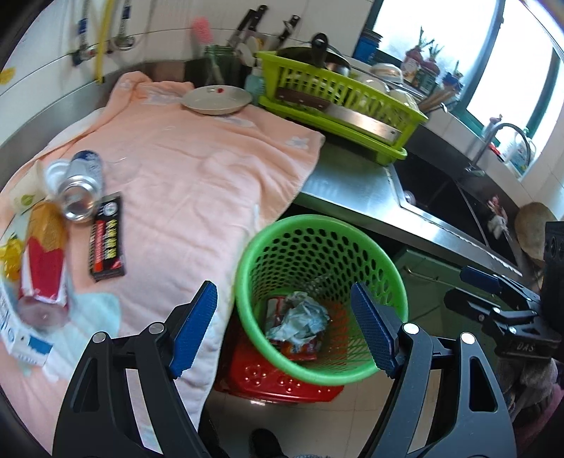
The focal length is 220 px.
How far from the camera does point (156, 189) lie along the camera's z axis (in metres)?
0.274

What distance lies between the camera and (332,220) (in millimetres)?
373

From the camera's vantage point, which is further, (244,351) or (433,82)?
(433,82)

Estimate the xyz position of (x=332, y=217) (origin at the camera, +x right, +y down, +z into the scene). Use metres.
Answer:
(0.090, -0.021, 0.383)

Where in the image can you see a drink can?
[80,189]

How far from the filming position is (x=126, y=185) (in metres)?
0.264

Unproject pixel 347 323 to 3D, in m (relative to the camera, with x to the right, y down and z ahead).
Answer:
(0.140, 0.201, 0.418)

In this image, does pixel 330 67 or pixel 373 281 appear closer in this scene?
pixel 373 281

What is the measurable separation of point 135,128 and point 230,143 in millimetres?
234

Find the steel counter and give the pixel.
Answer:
(352, 197)

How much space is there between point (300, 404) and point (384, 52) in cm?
144.4

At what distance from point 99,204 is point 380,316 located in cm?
30.2

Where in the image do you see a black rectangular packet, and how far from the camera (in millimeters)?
[108, 239], 189 millimeters

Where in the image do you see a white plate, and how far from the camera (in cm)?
(216,99), 49.5 cm

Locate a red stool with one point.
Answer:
[278,380]

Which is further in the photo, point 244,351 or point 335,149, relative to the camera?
point 335,149

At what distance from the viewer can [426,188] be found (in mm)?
764

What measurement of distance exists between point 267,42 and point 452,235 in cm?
82.0

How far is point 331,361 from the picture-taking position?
0.335 metres

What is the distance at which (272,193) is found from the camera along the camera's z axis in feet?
1.118

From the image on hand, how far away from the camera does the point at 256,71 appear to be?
48.0cm

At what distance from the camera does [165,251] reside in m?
0.224

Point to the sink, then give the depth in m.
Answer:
(444,197), 0.718 m
